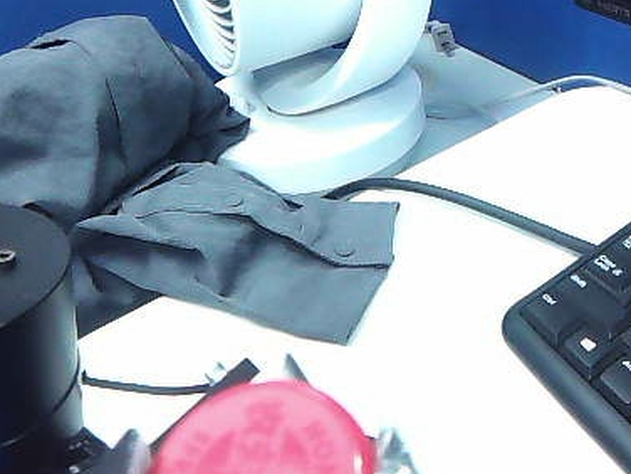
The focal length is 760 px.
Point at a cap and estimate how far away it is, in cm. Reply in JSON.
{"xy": [257, 469], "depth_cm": 9.1}
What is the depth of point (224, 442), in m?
0.10
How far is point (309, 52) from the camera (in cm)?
61.1
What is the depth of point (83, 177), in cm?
47.1
